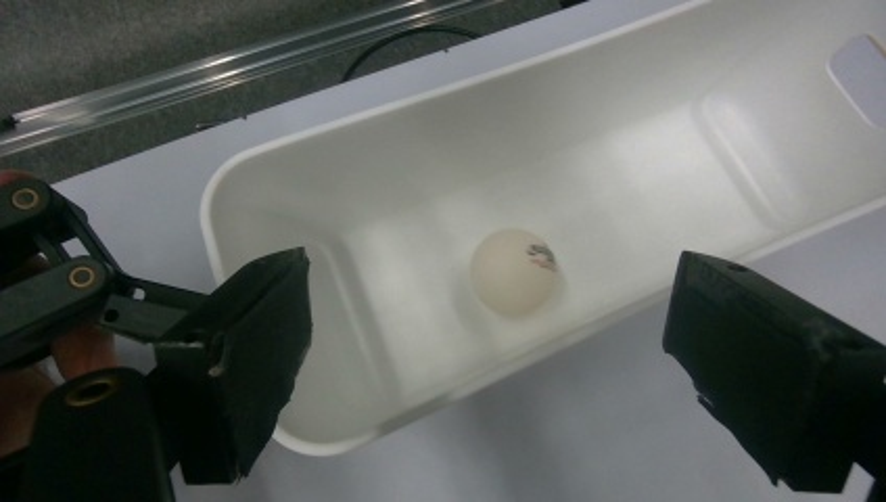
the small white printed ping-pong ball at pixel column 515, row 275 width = 4.4 centimetres.
